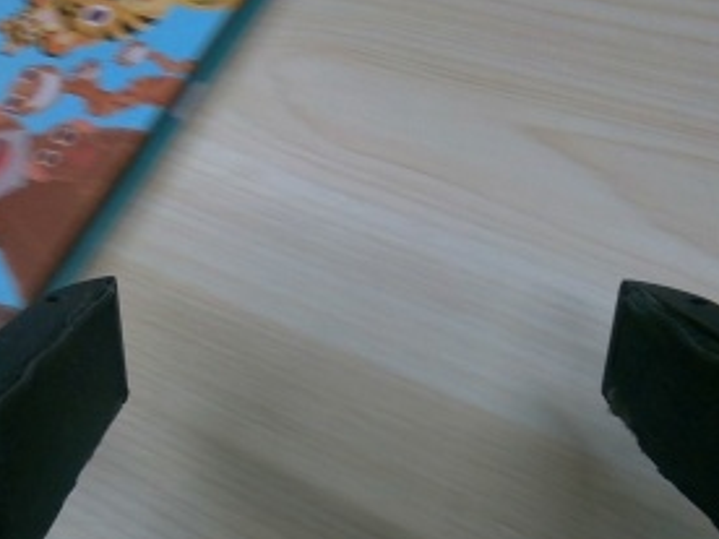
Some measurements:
Camera-to-spot at (240, 277) range (meters)? Leave out the unit.
Answer: 0.129
Estimate the camera's range to the spot at (407, 248). In meters, please. Leave out the unit.
Answer: 0.131
hey which is further back, the spot at (550, 475) or the spot at (402, 165)
Answer: spot at (402, 165)
